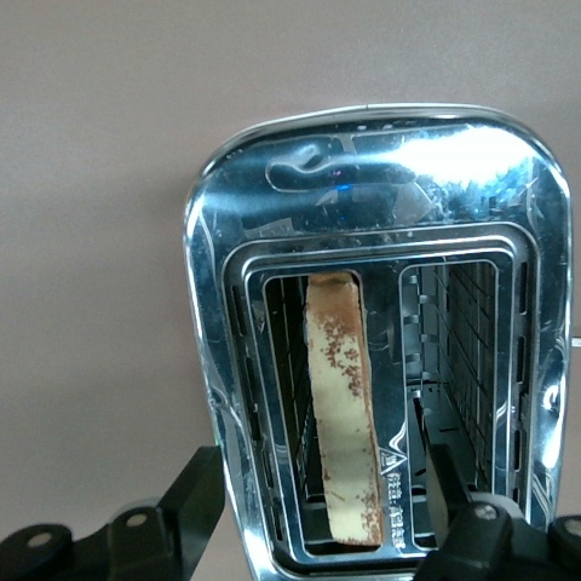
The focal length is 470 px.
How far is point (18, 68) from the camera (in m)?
0.316
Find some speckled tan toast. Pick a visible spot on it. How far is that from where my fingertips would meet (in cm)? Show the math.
Where the fingertips would meet: pixel (324, 462), depth ~ 16.4 cm
Speckled tan toast: pixel (341, 406), depth ~ 16.1 cm
Ahead = object depth - fingertip depth = 16.1 - 16.4 = -0.3 cm
Right of the fingertips ~ 0.6 cm
Down from the fingertips ~ -2.1 cm
Total distance = sqrt(ahead**2 + right**2 + down**2) = sqrt((-0.3)**2 + 0.6**2 + (-2.1)**2) = 2.2 cm
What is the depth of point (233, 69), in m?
0.317
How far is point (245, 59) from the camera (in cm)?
31.5
